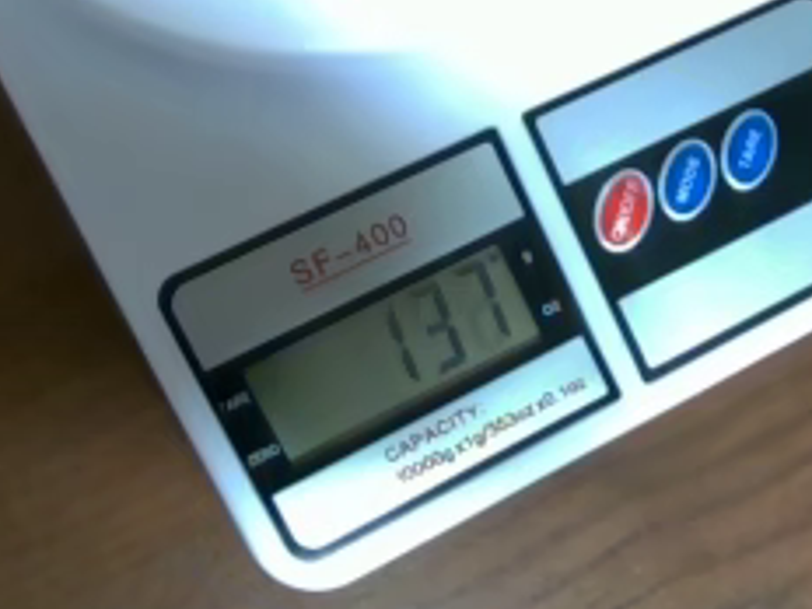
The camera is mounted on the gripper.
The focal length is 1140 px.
### From this vantage point, how far off is the scale @ (x=477, y=162)? (Unit: cm)
20.7

### Determine the length of the display @ (x=376, y=365). (Unit: cm)
5.1

### How wide should I open the fingers to get around the display @ (x=376, y=365)? (Unit: cm)
1.9

